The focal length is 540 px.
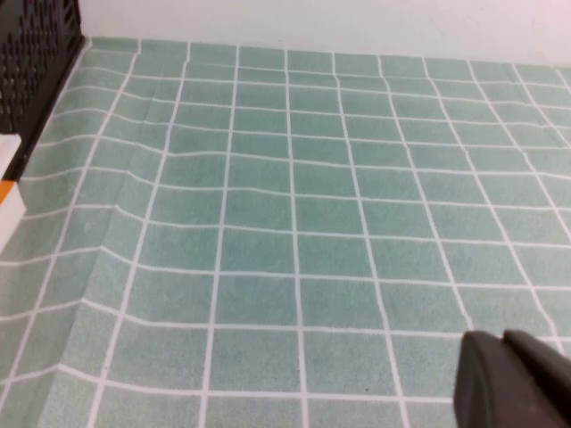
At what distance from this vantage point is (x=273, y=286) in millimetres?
309

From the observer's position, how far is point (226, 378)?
26.2 cm

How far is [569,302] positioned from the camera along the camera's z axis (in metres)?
0.321

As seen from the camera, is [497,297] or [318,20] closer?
[497,297]

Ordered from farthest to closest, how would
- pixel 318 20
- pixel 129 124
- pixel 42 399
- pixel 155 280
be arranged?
pixel 318 20 > pixel 129 124 > pixel 155 280 > pixel 42 399

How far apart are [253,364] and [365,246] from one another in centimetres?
11.3

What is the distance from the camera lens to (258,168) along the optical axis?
0.393 meters

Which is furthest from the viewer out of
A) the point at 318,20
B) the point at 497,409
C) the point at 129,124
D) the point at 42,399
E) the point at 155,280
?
the point at 318,20

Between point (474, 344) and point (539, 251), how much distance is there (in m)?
0.279

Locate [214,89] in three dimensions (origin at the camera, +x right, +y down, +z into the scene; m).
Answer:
(-0.056, -0.115, 0.472)

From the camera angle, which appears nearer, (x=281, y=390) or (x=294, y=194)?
(x=281, y=390)

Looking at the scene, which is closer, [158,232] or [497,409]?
[497,409]

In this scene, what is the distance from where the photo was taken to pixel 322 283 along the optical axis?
0.315 meters

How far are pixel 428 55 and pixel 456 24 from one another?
38 mm

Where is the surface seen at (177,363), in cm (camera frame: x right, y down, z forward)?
(-5.0, 7.0, 26.5)

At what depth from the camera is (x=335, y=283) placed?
31.5 centimetres

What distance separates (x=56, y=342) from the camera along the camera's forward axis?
0.262 meters

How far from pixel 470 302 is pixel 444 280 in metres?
0.020

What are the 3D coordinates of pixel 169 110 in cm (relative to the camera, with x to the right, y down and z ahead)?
(-8.9, -9.1, 44.0)

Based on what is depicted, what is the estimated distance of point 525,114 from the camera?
1.615 ft

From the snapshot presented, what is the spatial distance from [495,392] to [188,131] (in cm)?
36.3

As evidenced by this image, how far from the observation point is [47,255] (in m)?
0.305

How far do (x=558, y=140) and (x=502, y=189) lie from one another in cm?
10.5
